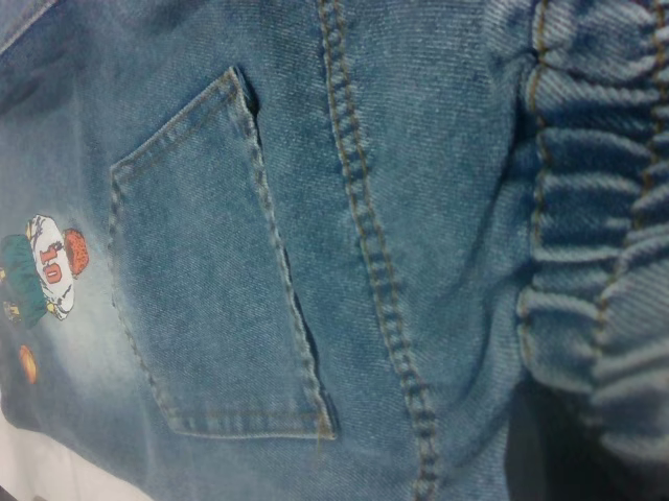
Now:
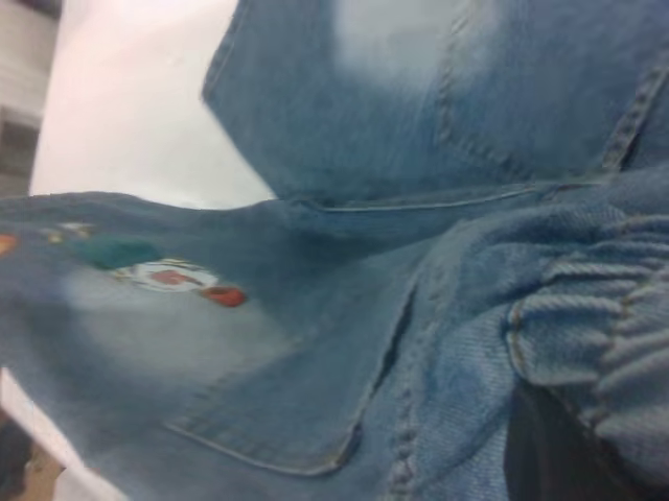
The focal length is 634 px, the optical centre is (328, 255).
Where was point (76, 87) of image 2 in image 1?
out of view
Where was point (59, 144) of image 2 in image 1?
out of view
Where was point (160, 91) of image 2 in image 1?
out of view
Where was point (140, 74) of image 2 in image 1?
out of view
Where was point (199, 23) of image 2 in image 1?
out of view
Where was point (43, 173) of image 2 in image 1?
out of view
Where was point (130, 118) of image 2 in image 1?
out of view
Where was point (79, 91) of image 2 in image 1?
out of view
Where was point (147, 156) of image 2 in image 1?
out of view
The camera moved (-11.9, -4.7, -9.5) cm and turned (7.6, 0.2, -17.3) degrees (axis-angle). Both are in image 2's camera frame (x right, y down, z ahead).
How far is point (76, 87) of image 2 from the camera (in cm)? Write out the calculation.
Same point in image 1: out of view, so can't triangulate
Depth: about 77.5 cm
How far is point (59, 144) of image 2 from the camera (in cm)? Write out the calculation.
Same point in image 1: out of view, so can't triangulate
Depth: about 80.0 cm
